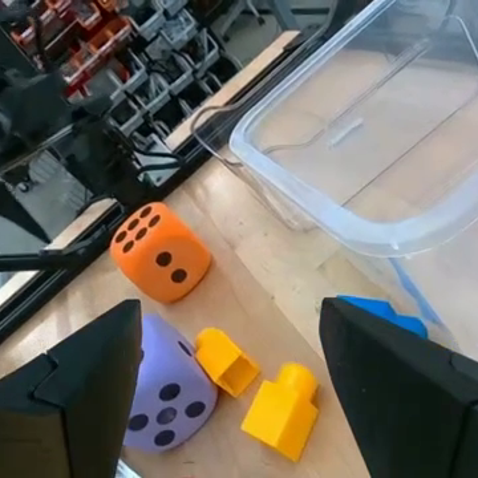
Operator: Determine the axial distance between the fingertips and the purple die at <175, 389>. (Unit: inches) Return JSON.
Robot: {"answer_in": 6.5}
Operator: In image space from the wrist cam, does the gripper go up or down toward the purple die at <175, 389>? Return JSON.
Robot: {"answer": "down"}
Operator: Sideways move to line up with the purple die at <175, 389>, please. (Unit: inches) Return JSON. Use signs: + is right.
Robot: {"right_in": -0.8}
